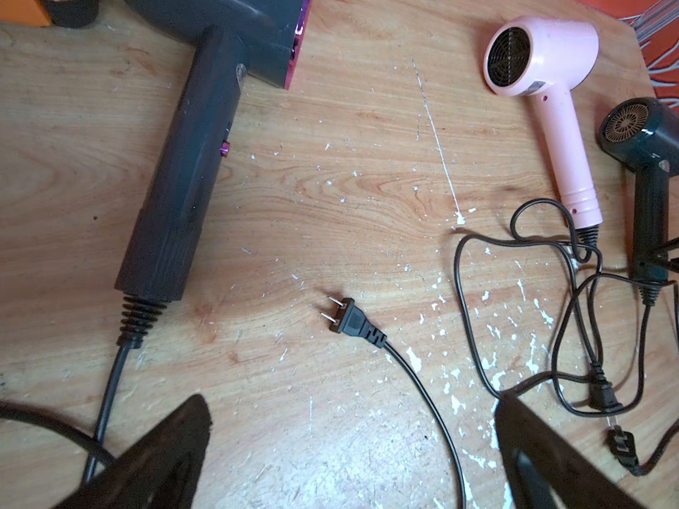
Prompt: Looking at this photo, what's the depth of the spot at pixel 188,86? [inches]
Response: 7.0 in

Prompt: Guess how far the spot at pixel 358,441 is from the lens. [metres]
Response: 0.215 m

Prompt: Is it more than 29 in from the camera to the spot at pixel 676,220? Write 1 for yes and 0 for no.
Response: 0

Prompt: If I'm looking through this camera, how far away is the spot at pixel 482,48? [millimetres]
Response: 352 mm

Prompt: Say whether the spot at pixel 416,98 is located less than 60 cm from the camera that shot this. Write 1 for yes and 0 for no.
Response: 1

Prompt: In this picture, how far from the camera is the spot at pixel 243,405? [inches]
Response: 7.6 in

